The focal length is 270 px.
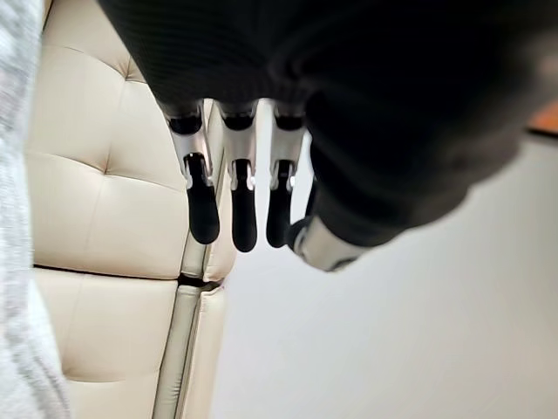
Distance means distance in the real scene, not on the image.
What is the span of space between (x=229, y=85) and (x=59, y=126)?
0.566 m

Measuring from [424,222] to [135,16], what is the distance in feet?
0.248

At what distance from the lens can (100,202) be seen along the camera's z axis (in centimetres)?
50.9

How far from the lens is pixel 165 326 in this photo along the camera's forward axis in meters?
0.572

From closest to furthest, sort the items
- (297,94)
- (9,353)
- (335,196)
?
(335,196)
(297,94)
(9,353)

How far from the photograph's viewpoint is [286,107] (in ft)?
0.368

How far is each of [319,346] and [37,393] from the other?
71.9 centimetres

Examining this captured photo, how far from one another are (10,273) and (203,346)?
1.704 feet

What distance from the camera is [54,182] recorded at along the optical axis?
0.472 metres

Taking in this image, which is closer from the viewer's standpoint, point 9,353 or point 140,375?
point 9,353

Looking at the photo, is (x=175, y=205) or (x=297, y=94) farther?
(x=175, y=205)

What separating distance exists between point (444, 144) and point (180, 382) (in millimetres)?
701

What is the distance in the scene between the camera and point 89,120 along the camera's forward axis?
1.640ft

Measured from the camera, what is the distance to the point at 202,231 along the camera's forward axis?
13.8 cm

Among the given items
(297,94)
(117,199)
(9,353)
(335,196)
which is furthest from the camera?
(117,199)

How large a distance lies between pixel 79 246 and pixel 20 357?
1.448 feet

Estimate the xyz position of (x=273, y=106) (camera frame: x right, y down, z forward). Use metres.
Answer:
(-0.005, -0.052, 0.120)

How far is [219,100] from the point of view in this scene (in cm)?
8.7

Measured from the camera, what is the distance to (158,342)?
56.4 centimetres

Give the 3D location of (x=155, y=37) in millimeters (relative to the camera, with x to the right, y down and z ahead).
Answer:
(-30, -43, 62)

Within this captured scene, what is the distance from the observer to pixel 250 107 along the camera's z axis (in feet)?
0.365

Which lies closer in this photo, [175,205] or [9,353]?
[9,353]

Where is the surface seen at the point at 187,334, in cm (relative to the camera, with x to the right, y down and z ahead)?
(-21.7, 24.3, 60.8)
